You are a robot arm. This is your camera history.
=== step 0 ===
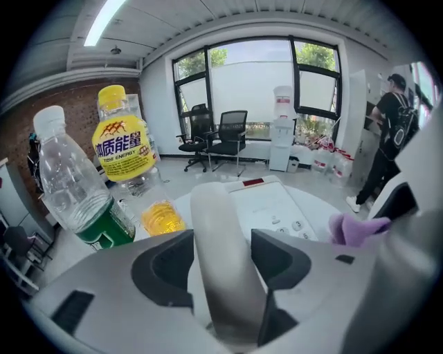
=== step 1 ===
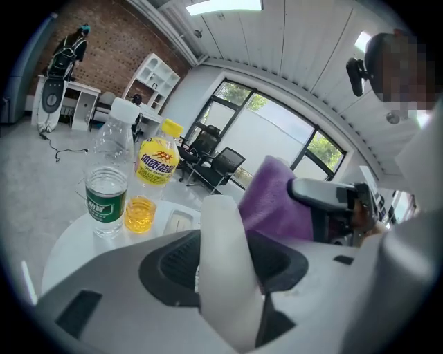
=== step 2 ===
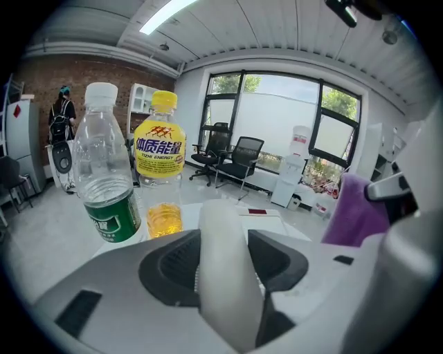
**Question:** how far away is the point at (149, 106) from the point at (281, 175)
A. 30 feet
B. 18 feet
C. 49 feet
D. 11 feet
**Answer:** D. 11 feet

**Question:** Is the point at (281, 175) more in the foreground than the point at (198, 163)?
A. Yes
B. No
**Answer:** A. Yes

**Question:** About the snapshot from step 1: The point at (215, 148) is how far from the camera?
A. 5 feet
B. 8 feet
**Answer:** B. 8 feet

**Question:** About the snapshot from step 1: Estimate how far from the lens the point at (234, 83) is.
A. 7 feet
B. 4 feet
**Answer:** A. 7 feet

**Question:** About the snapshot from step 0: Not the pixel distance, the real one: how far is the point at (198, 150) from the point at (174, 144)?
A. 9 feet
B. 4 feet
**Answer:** B. 4 feet

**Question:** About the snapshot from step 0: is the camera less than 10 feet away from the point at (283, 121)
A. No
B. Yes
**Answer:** B. Yes

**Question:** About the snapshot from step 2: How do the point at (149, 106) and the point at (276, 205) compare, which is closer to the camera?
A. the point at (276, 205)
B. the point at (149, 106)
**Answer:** A. the point at (276, 205)

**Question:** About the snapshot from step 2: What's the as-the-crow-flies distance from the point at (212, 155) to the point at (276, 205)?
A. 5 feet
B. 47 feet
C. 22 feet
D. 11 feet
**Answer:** A. 5 feet

